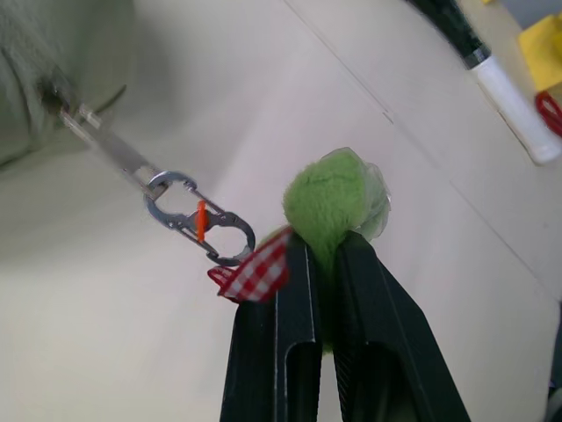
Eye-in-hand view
Relative to the camera, is the green plush keychain at x=334, y=198 nearer than point x=226, y=128?
Yep.
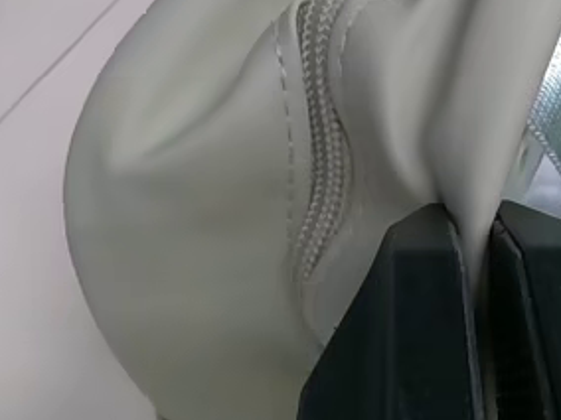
Relative to the camera, is point x=411, y=267 nearer than point x=236, y=139?
Yep.
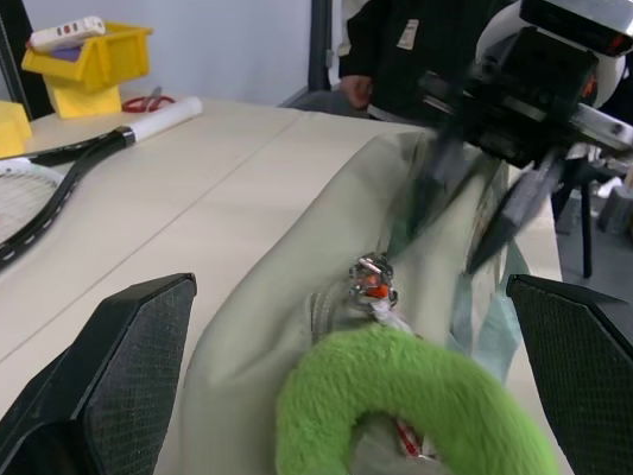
Relative to the camera, is point x=449, y=273 nearer than point x=229, y=191?
Yep.
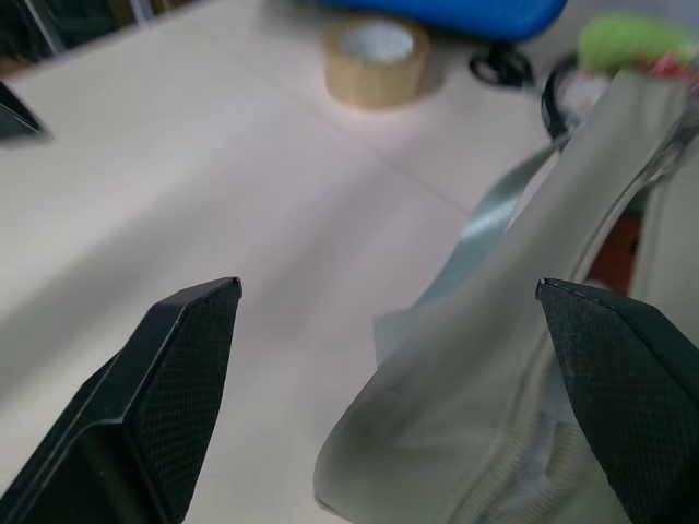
Relative to the camera, is point x=155, y=439 nearer than point x=512, y=90?
Yep.
